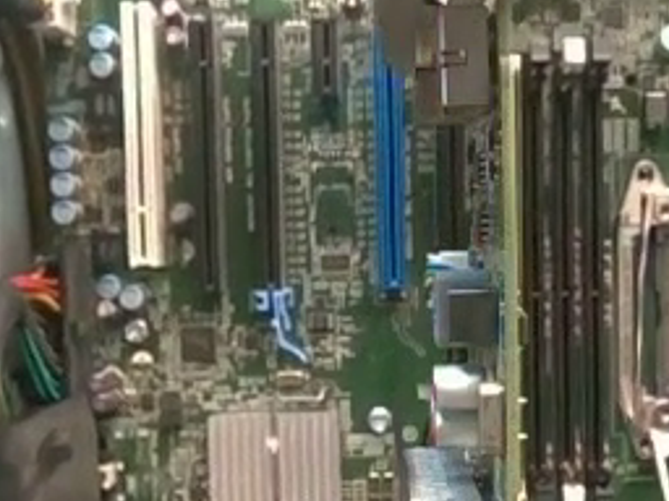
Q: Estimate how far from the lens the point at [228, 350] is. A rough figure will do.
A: It's 354 mm away.
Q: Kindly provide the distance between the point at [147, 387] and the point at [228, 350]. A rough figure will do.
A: roughly 30 mm
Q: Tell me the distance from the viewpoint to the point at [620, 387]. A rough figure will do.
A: 348 mm or so.
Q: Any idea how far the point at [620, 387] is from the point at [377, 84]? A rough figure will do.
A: About 132 mm apart.
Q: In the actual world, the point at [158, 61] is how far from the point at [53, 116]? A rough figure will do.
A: It's about 40 mm.
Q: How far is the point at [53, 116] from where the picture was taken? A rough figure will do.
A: It's 354 mm away.
